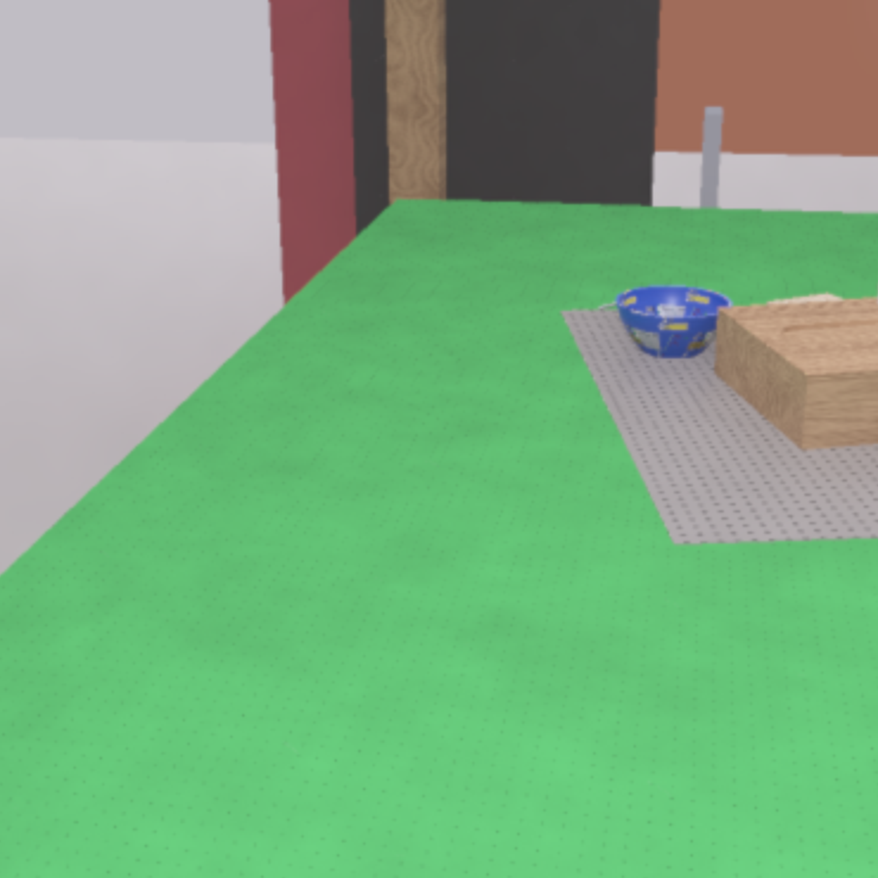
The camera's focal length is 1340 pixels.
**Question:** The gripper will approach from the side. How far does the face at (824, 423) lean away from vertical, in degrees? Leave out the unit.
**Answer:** 0

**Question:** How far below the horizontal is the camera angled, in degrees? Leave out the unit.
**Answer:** 22

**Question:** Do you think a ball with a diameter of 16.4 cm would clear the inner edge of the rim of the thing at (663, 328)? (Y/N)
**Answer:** N.

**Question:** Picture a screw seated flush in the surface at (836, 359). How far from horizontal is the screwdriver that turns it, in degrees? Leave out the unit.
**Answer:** 90

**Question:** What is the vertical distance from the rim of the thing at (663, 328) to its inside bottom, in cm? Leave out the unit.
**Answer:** 3.6

